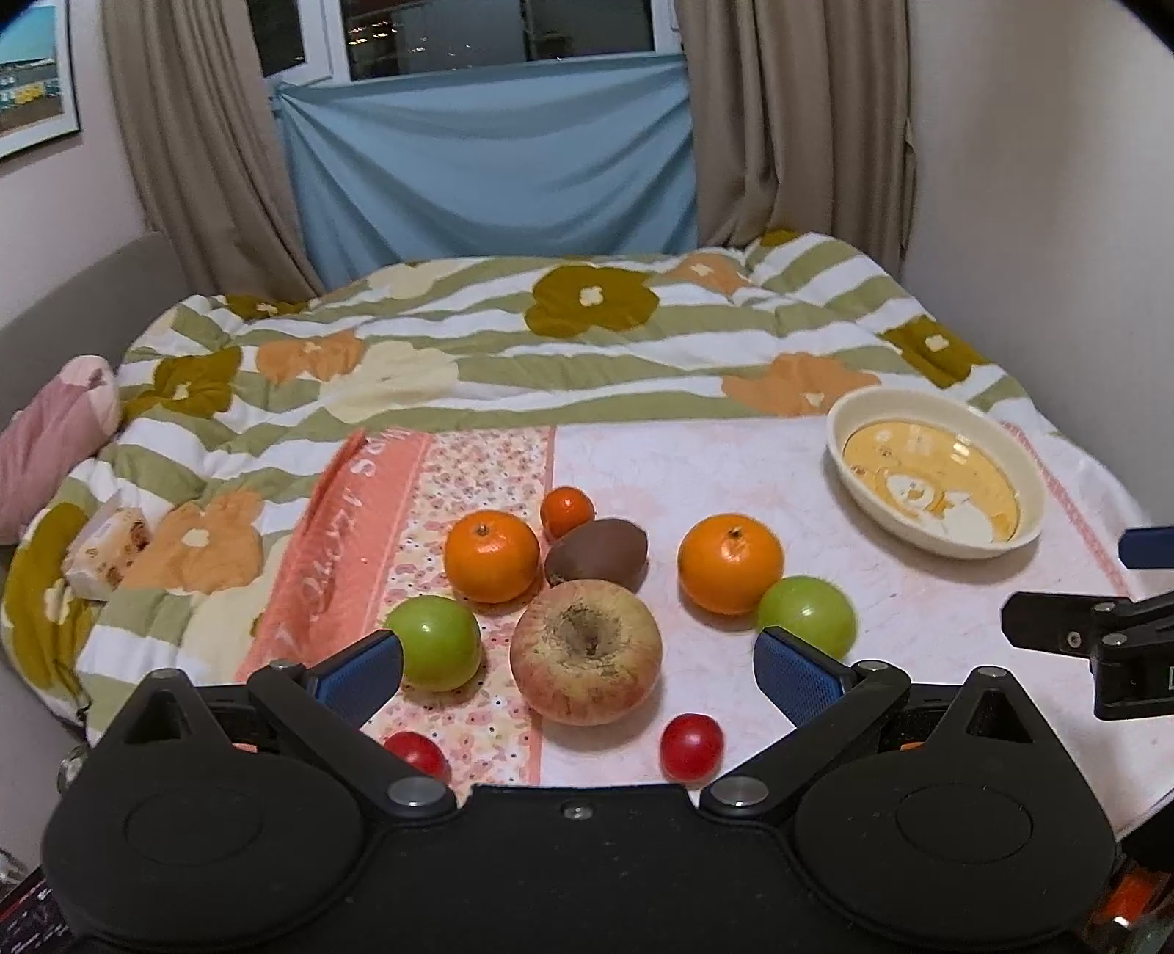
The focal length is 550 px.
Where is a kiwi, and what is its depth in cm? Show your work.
Pixel: (596, 551)
Edge pixels: (548, 549), (648, 557)
Size in pixels = √((648 - 548)² + (557 - 549)²) = 100 px
True size ≈ 5.9 cm
Depth = focal length × true size / size in pixels = 550 × 5.9 / 100 = 32.5 cm
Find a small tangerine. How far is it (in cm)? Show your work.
Pixel: (567, 511)
Edge pixels: (541, 522), (587, 496)
Size in pixels = √((587 - 541)² + (522 - 496)²) = 53 px
True size ≈ 3.4 cm
Depth = focal length × true size / size in pixels = 550 × 3.4 / 53 = 35.3 cm
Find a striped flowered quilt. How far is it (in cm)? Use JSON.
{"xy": [588, 331], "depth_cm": 95.1}
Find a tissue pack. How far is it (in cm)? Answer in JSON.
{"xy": [107, 544], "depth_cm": 55.0}
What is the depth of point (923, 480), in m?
0.38
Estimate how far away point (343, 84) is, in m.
1.06
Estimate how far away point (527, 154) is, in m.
1.28
